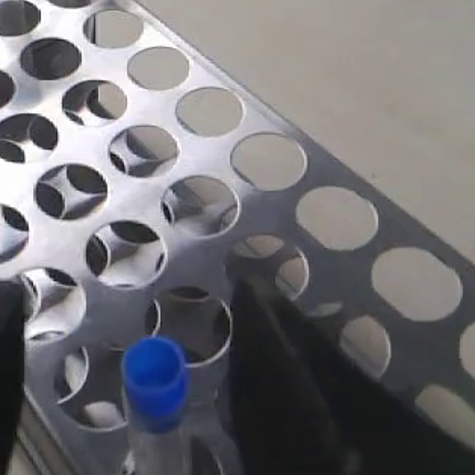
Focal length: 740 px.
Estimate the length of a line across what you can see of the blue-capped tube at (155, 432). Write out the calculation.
Actual size ≈ 1.1 cm
Edge pixels: (129, 434), (183, 431)
Size in pixels = sqrt((183 - 129)^2 + (434 - 431)^2) = 54 px
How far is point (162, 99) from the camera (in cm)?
23.8
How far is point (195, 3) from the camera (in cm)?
40.7
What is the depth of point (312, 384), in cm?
8.6
